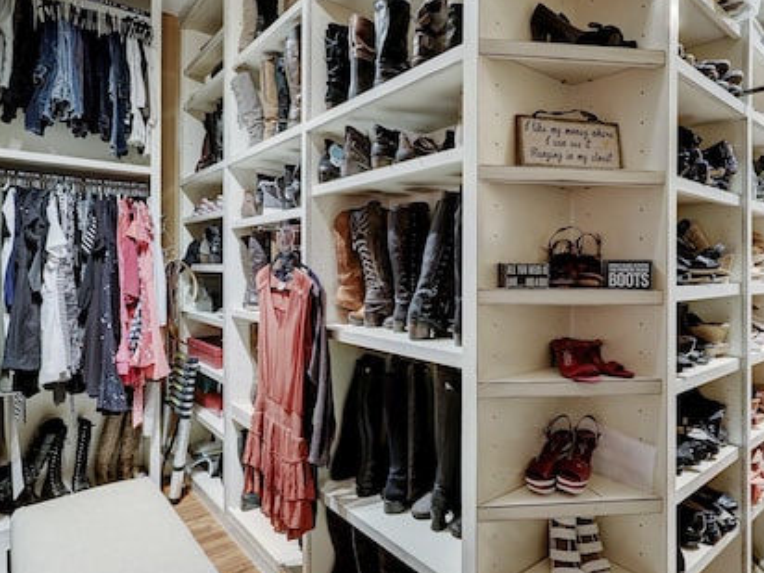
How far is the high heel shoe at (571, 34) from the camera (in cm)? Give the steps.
Edges: (529, 26), (636, 41)
Actual size across the line of sight ~ 26.3 cm
Size in pixels = sqrt((636 - 529)**2 + (41 - 26)**2) = 108 px
Focal length ~ 510 px
Depth = focal length * actual size / size in pixels = 510 * 26.3 / 108 = 124.2 cm
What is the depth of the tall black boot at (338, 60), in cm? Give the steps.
Edges: (335, 22), (336, 106)
Actual size across the line of sight ~ 29.1 cm
Size in pixels = sqrt((336 - 335)**2 + (106 - 22)**2) = 84 px
Depth = focal length * actual size / size in pixels = 510 * 29.1 / 84 = 176.7 cm
